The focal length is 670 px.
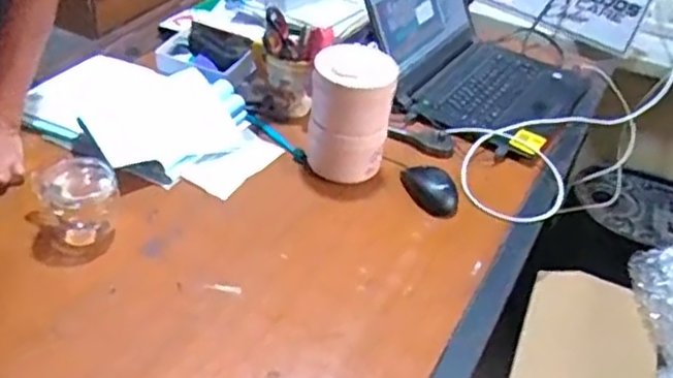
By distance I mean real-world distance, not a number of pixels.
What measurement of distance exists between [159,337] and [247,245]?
0.609 feet

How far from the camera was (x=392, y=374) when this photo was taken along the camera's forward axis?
74.6 cm

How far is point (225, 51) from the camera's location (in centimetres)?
119.4

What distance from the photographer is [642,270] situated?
1.04 meters

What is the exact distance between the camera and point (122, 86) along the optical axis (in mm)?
1154

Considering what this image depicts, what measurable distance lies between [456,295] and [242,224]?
0.31m

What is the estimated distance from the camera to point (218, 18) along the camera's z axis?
1406mm

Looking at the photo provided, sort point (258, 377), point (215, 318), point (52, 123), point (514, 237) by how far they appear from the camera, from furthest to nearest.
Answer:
1. point (52, 123)
2. point (514, 237)
3. point (215, 318)
4. point (258, 377)

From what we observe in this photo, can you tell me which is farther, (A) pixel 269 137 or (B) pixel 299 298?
(A) pixel 269 137

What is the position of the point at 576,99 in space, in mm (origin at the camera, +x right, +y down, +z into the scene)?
(477, -177, 1340)

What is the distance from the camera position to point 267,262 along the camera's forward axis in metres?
0.90

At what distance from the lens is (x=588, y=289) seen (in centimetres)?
102.9

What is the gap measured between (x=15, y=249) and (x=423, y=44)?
2.673ft

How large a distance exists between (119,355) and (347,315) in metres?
0.27

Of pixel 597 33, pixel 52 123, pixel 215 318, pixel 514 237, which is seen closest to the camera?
pixel 215 318

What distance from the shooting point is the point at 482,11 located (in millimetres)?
1572

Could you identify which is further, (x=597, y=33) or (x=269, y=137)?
(x=597, y=33)

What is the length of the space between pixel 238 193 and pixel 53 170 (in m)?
0.26

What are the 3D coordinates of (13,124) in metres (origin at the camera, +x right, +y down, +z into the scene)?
(-0.479, -0.096, 1.001)

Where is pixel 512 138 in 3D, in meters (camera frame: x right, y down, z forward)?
(0.295, -0.084, 1.131)

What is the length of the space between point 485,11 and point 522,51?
0.18m

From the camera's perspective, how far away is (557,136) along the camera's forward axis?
3.767ft

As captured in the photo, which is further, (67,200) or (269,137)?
(269,137)
